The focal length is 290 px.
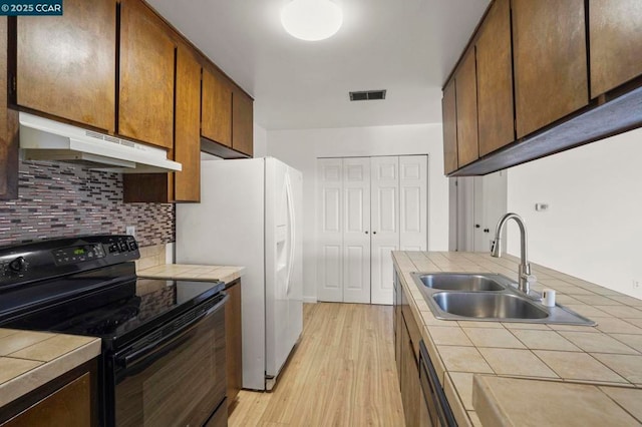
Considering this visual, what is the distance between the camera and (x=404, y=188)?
3.92m

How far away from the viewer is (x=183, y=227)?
2213mm

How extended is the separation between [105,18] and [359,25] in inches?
50.3

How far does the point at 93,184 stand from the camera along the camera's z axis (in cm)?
165

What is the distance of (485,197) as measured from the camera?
4.21 m

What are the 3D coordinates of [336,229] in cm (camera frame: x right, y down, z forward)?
(22, 22, 408)

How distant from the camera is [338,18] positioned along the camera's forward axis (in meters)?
1.56

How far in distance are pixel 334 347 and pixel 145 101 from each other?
249cm

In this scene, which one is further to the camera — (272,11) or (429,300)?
(272,11)

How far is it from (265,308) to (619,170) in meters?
3.89

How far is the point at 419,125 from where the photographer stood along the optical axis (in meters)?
3.85

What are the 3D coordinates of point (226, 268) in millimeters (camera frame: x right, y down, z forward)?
(-660, 381, 2053)

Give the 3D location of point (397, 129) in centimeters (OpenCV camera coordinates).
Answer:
(102, -111, 390)

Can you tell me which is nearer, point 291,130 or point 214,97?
point 214,97

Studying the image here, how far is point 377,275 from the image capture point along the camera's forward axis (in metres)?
4.01

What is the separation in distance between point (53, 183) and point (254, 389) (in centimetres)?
180

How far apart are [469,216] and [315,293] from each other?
2.53 m

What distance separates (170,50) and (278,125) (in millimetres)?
2218

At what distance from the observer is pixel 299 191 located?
2.80 m

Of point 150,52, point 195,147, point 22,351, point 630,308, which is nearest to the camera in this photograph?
point 22,351

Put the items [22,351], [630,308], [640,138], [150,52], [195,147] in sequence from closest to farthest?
[22,351] < [630,308] < [150,52] < [195,147] < [640,138]

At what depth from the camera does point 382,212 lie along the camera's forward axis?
3.98m

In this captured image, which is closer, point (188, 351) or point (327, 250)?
point (188, 351)
